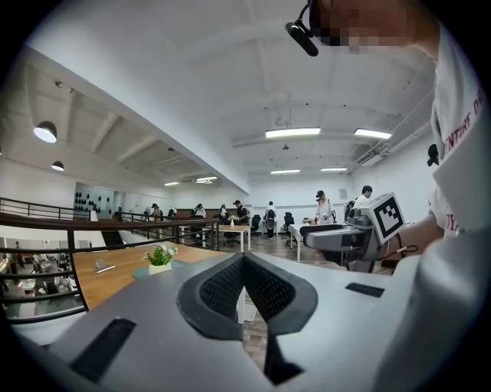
Tell me which of the spot at (276,130) and the pot located at (159,260) is more distant from the lens. Tell me briefly.
The spot at (276,130) is deeper.

What's the distance to the spot at (248,92) from the camera position? Round it. Tell me briefly.
2.0 metres or so.

Which is further off, the spot at (192,228) or the spot at (140,180)? Tell me briefly.
The spot at (140,180), I'd say.

